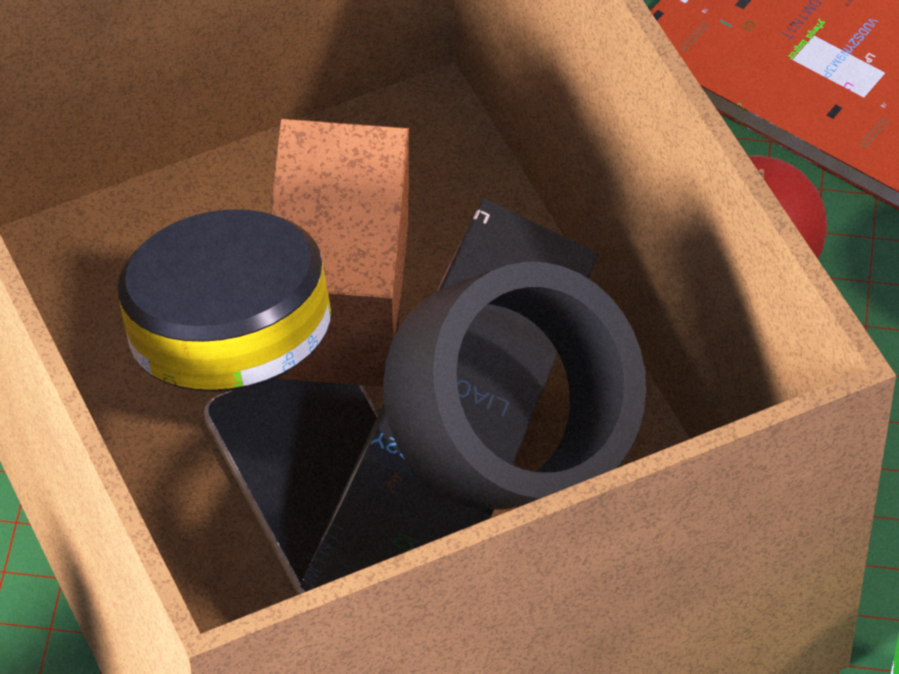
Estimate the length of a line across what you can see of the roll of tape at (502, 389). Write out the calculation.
Real size: about 10.7 cm
Edges: (392, 431), (636, 339)
Size in pixels = sqrt((636 - 392)^2 + (431 - 339)^2) = 261 px
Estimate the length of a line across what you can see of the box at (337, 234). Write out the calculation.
Real size: about 11.9 cm
Edges: (326, 382), (346, 124)
Size in pixels = sqrt((346 - 326)^2 + (382 - 124)^2) = 259 px
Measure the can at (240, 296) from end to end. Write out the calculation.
Real size: about 8.4 cm
Edges: (124, 320), (325, 280)
Size in pixels = sqrt((325 - 124)^2 + (320 - 280)^2) = 205 px
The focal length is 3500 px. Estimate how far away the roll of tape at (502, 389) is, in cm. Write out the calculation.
Depth = focal length * real size / size in pixels = 3500 * 10.7 / 261 = 143.5 cm
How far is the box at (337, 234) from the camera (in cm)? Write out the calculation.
Depth = focal length * real size / size in pixels = 3500 * 11.9 / 259 = 160.8 cm
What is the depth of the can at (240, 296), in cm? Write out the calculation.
Depth = focal length * real size / size in pixels = 3500 * 8.4 / 205 = 143.4 cm
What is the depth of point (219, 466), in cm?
161.3
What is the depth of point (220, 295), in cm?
142.4
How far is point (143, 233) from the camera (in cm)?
169.4
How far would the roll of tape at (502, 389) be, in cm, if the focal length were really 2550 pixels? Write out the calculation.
Depth = focal length * real size / size in pixels = 2550 * 10.7 / 261 = 104.5 cm
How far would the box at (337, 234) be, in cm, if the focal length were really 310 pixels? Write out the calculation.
Depth = focal length * real size / size in pixels = 310 * 11.9 / 259 = 14.2 cm
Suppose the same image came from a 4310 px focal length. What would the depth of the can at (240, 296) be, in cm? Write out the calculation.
Depth = focal length * real size / size in pixels = 4310 * 8.4 / 205 = 176.6 cm
